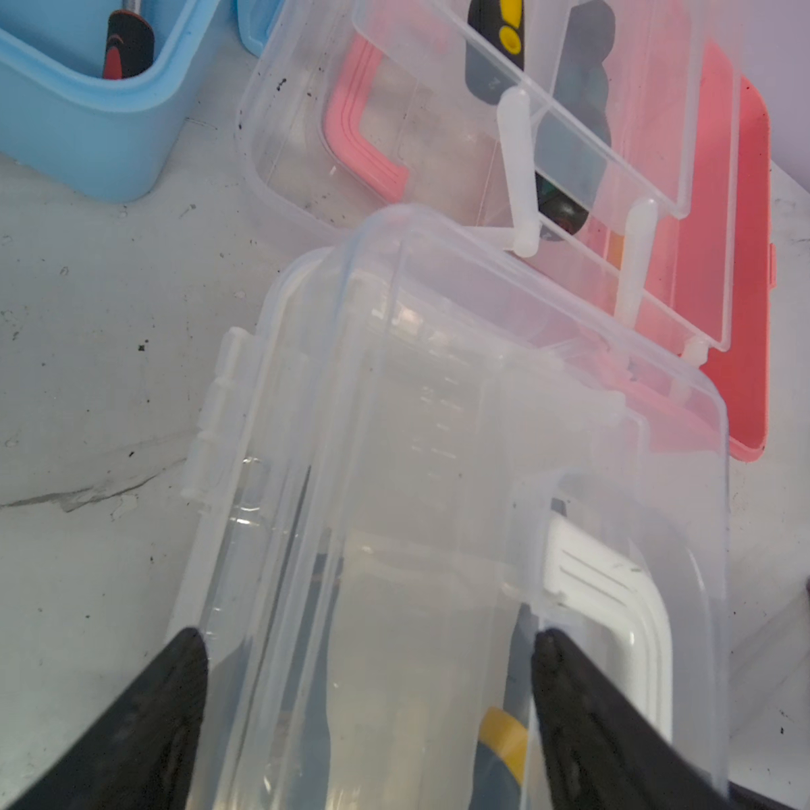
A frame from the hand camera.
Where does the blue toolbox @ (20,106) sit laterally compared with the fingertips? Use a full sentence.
With respect to the gripper tips, the lateral displacement of the blue toolbox @ (20,106) is 115 mm to the left.
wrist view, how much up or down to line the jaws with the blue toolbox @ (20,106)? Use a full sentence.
Aligning the fingers with the blue toolbox @ (20,106), as seen in the wrist camera, takes a vertical move of 101 mm up.
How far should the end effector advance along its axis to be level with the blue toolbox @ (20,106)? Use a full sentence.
The approach-axis offset between the TCP and the blue toolbox @ (20,106) is 108 mm.
